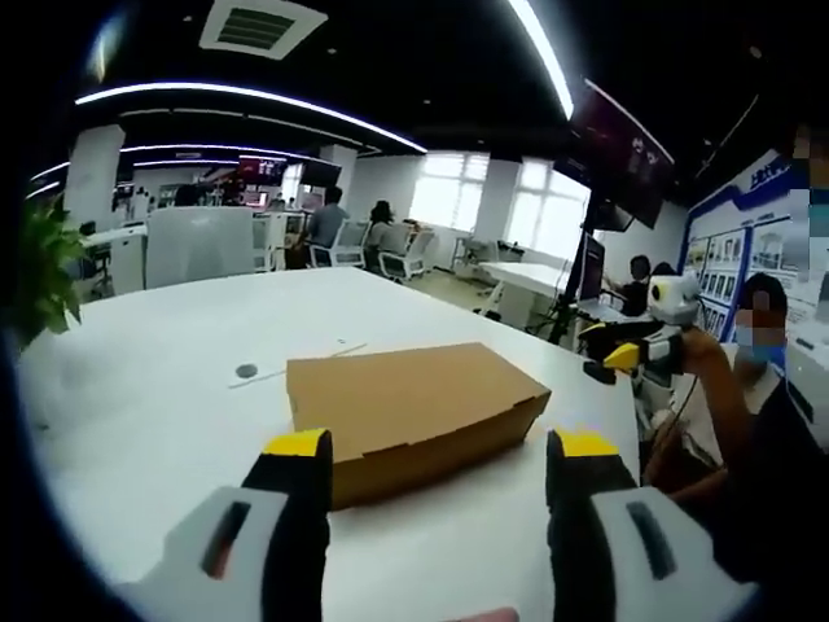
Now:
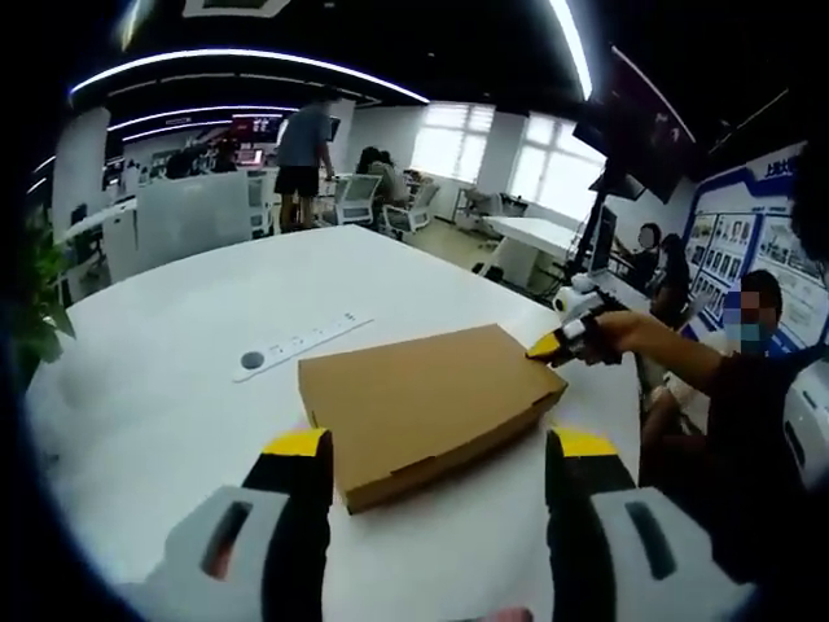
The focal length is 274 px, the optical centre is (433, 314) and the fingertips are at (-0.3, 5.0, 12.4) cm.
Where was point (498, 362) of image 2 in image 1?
[479, 371]
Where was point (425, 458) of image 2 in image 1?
[399, 444]
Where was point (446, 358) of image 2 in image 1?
[427, 365]
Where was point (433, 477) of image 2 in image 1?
[415, 479]
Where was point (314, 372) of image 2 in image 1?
[302, 373]
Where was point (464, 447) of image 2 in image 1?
[444, 442]
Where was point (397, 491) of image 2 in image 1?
[379, 488]
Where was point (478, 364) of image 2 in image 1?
[459, 371]
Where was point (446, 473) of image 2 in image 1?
[429, 479]
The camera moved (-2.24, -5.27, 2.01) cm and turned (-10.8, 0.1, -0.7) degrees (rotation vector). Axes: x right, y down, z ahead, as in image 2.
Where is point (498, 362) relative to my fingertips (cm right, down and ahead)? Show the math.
Same point in image 1: (479, 371)
Lens distortion: small
Corrected for the turn = (479, 371) rotated by (10.8, -0.1, 0.7) degrees = (477, 319)
Parallax in y = 319 - 362 = -43 px
Pixels from centre = 319 - 314 = 5 px
Depth = (focal length × move down - pixels from centre × move ahead) / parallax = (274 × (-5.27) - 5 × 2.01) / (-43) = (-1443.98 - 10.05) / (-43) = -1454.03 / (-43) = 33.8 cm
Right of the camera ≈ 8.2 cm
Down from the camera ≈ 6.1 cm
Offset = (right, down, depth) - fingertips = (8.2, 6.1, 33.8) - (-0.3, 5.0, 12.4) = (8.5, 1.1, 21.4) cm
Between the fingers? no
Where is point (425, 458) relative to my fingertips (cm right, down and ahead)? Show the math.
Same point in image 1: (399, 444)
Lens distortion: small
Corrected for the turn = (399, 444) rotated by (10.8, -0.1, 0.7) degrees = (400, 385)
Parallax in y = 385 - 458 = -73 px
Pixels from centre = 385 - 314 = 71 px
Depth = (focal length × move down - pixels from centre × move ahead) / parallax = (274 × (-5.27) - 71 × 2.01) / (-73) = (-1443.98 - 142.71) / (-73) = -1586.69 / (-73) = 21.7 cm
Right of the camera ≈ -0.7 cm
Down from the camera ≈ 12.7 cm
Offset = (right, down, depth) - fingertips = (-0.7, 12.7, 21.7) - (-0.3, 5.0, 12.4) = (-0.4, 7.7, 9.3) cm
Between the fingers? no
